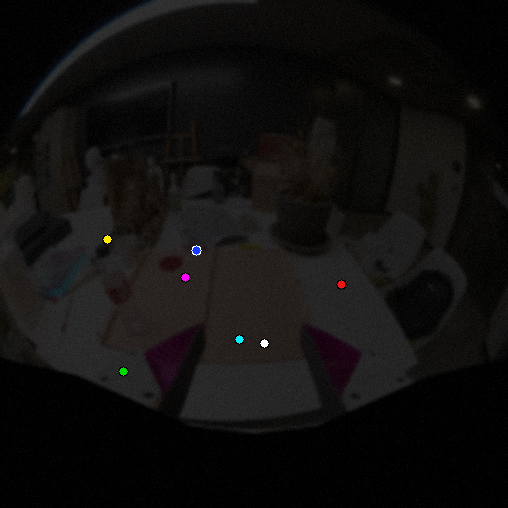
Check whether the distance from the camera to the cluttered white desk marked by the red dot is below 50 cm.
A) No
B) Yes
A
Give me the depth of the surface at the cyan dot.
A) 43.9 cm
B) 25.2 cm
A
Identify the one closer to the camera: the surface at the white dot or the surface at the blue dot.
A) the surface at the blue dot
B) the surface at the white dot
B
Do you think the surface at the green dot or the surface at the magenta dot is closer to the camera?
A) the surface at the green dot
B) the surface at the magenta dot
A
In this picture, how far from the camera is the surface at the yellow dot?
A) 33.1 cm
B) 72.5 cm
B
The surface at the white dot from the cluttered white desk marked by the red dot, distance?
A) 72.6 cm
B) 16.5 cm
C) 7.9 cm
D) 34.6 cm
D
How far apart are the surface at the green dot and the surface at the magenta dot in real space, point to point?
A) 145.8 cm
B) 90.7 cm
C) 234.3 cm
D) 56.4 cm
D
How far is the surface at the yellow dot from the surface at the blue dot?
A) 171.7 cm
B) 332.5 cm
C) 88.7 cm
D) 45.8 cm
D
